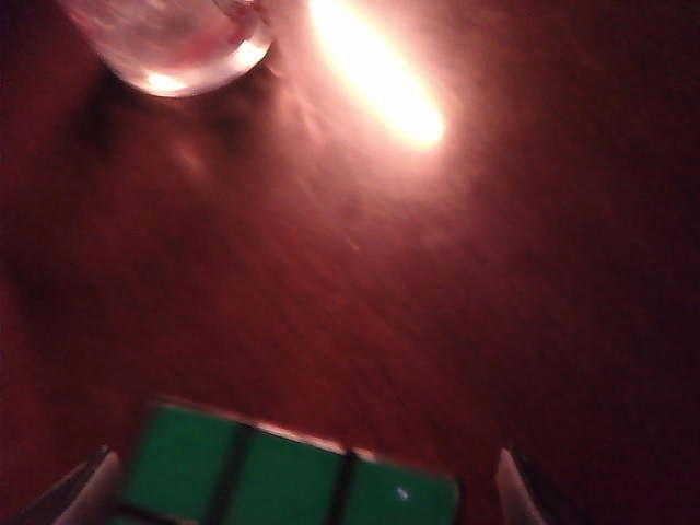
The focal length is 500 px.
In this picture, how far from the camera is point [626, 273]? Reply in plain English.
Point [626, 273] sits 15.0 centimeters from the camera.
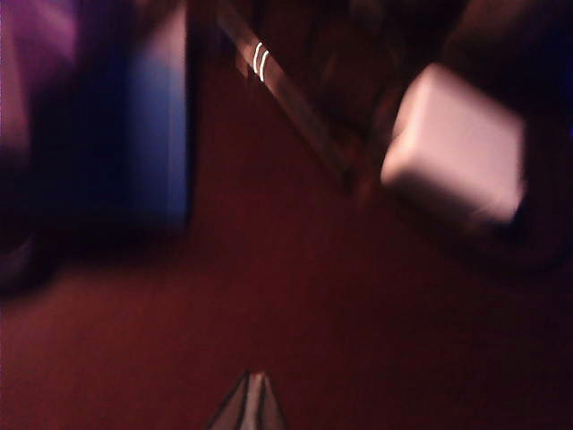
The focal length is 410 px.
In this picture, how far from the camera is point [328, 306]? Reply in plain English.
Point [328, 306] sits 19.5 centimeters from the camera.
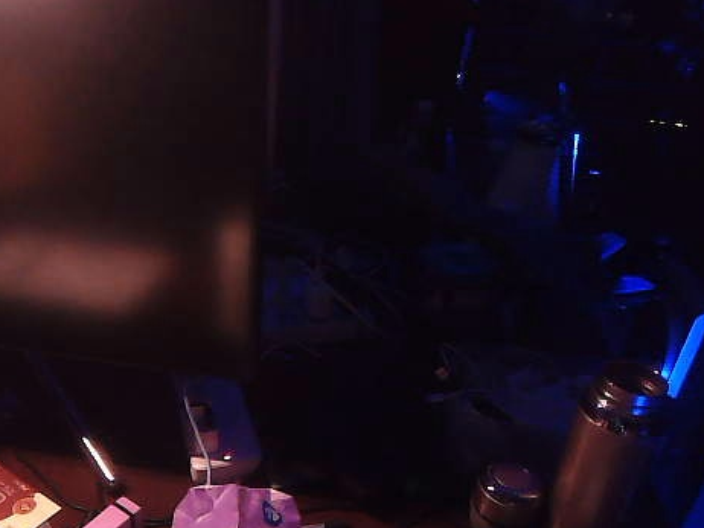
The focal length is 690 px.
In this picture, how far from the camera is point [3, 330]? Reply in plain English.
Point [3, 330] sits 67.2 centimeters from the camera.
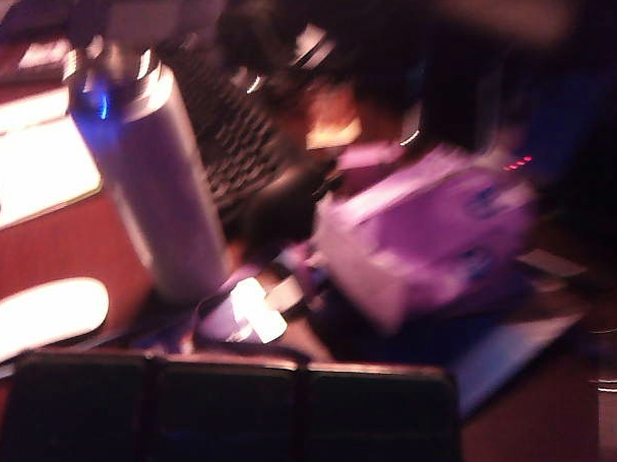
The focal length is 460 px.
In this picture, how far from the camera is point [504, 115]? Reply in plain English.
Point [504, 115] sits 43.9 centimeters from the camera.
